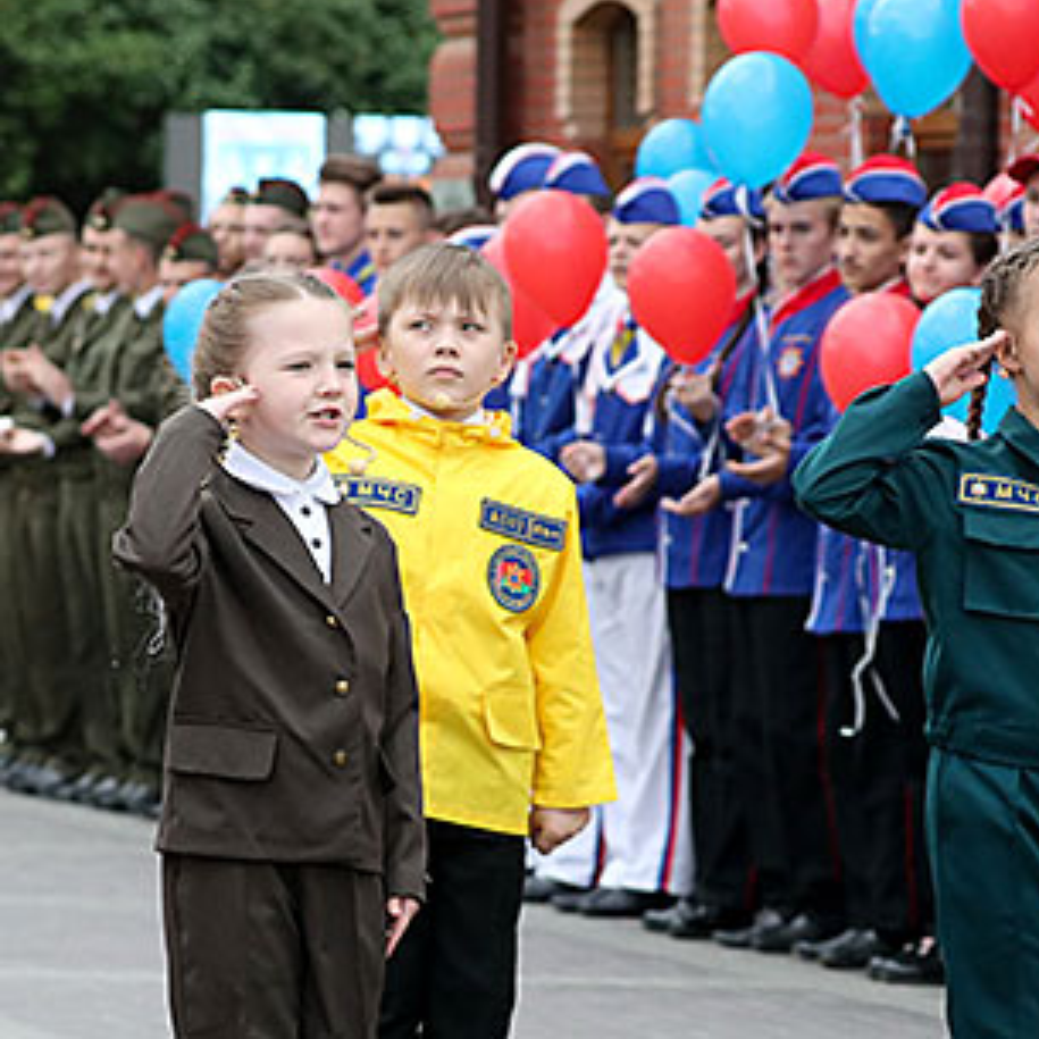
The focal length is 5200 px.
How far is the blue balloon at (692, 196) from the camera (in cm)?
1805.8
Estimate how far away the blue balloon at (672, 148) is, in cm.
1865.7
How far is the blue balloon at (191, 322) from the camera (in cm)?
1881.3
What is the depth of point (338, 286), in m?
18.123
